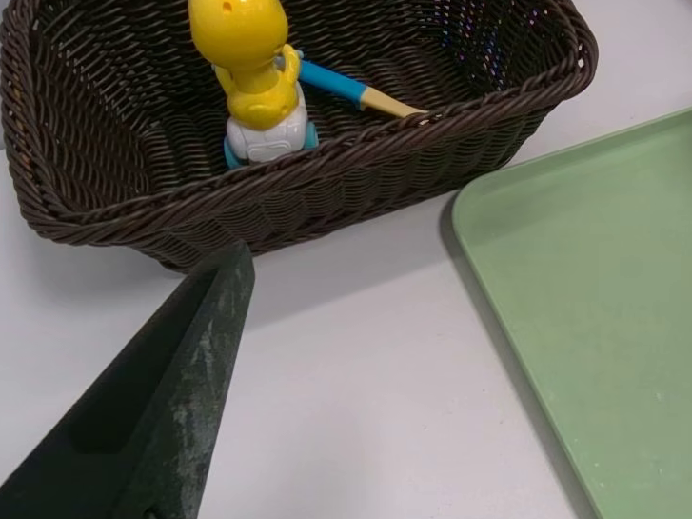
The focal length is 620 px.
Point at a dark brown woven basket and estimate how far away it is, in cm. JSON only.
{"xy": [434, 15], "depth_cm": 44.9}
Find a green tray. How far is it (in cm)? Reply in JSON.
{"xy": [591, 228], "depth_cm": 37.9}
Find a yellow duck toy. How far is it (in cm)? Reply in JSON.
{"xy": [235, 10], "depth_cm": 31.2}
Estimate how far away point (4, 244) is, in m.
0.397
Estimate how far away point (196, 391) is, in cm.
9.0
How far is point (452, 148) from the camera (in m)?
0.339
